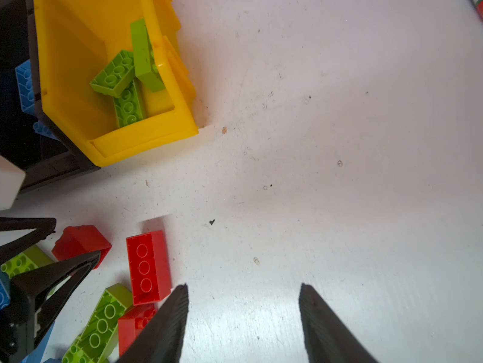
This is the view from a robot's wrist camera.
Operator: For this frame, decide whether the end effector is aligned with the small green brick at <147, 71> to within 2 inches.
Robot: Nope
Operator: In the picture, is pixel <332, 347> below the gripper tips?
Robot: Yep
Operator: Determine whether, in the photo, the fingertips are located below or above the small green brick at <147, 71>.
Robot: Below
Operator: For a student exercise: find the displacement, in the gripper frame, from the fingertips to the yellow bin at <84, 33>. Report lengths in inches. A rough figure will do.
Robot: left: 7, up: 5 and forward: 9
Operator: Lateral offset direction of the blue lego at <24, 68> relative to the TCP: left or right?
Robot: left
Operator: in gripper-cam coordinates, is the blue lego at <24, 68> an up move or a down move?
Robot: up
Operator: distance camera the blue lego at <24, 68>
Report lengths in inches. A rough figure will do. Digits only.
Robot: 11
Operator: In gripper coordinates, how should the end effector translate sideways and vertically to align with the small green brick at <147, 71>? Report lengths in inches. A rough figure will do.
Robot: left: 4 and up: 3
